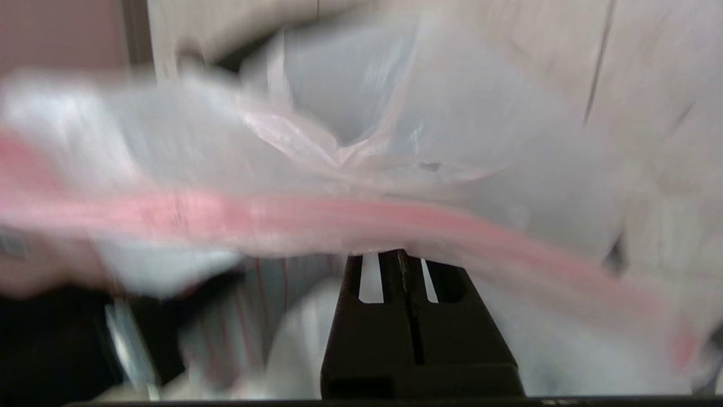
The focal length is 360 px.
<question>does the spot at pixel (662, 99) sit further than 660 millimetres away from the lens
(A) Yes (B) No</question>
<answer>(B)</answer>
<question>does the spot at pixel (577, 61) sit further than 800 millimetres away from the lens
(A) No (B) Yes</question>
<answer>(A)</answer>
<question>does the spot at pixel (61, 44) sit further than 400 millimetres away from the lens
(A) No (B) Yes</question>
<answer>(B)</answer>
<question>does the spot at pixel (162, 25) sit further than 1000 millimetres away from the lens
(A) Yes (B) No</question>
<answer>(B)</answer>
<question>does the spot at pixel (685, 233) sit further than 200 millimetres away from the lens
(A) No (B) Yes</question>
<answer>(B)</answer>
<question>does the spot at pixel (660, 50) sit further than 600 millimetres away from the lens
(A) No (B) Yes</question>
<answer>(A)</answer>
